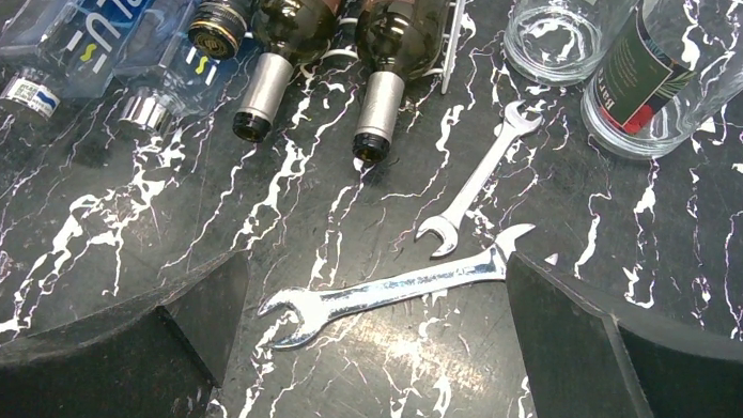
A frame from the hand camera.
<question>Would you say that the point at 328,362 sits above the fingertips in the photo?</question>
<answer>no</answer>
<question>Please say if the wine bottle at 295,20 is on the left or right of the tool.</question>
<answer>left</answer>
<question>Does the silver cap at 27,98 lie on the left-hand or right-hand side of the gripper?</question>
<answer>left</answer>
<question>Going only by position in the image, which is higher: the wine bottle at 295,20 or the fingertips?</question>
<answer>the wine bottle at 295,20</answer>
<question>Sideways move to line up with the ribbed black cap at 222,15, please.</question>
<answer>0.087 m left</answer>
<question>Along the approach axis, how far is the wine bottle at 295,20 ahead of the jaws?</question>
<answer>0.269 m</answer>
